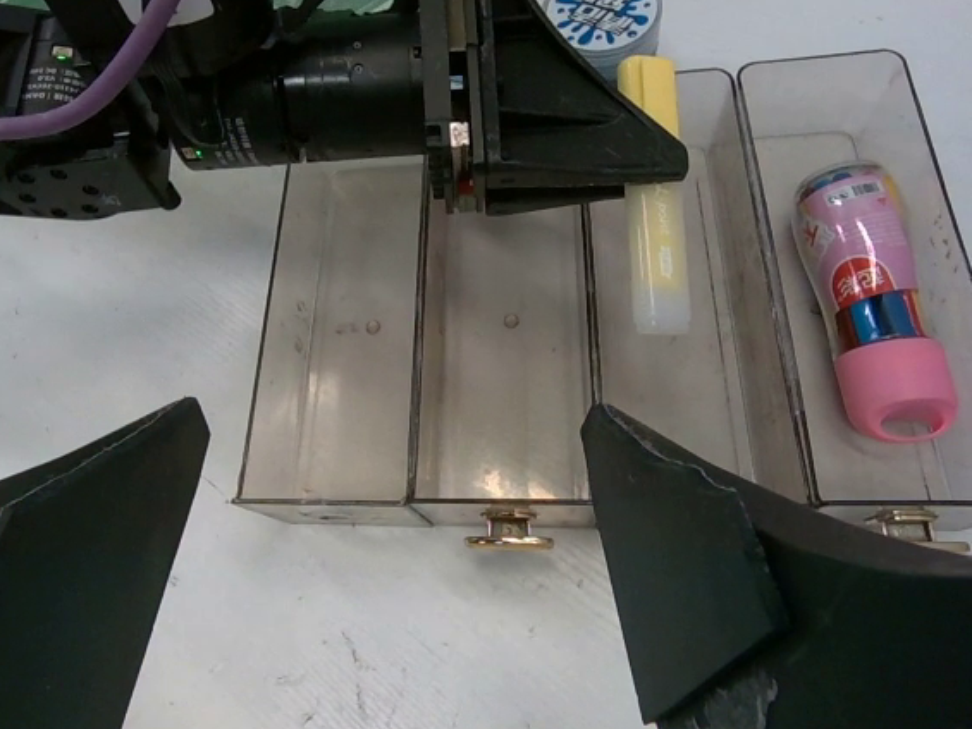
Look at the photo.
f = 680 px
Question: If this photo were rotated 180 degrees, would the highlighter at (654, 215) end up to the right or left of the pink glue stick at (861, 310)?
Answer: Right

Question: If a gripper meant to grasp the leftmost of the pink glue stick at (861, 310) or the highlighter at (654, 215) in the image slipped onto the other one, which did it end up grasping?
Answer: The pink glue stick

